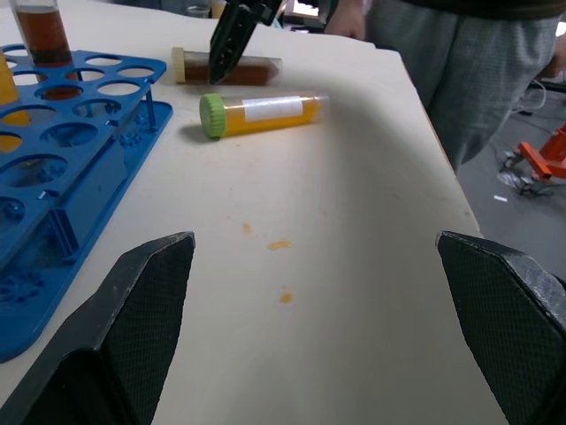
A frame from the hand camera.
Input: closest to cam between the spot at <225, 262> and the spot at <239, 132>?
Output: Checking the spot at <225, 262> against the spot at <239, 132>, the one with less depth is the spot at <225, 262>.
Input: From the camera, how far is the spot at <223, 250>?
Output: The range from the camera to the spot at <223, 250> is 19.5 centimeters.
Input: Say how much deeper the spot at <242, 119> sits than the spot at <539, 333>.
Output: Compared with the spot at <539, 333>, the spot at <242, 119> is farther from the lens by 22.6 centimeters.
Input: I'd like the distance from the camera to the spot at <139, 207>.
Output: The spot at <139, 207> lies at roughly 21.7 centimeters from the camera.
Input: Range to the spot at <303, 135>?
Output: Looking through the camera, the spot at <303, 135> is about 31.2 centimeters away.
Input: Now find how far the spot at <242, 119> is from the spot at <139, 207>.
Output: A straight line from the spot at <139, 207> to the spot at <242, 119> would be 11.6 centimeters long.
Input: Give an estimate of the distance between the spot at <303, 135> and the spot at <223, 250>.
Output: The segment joining the spot at <303, 135> and the spot at <223, 250> has a length of 15.6 centimeters.
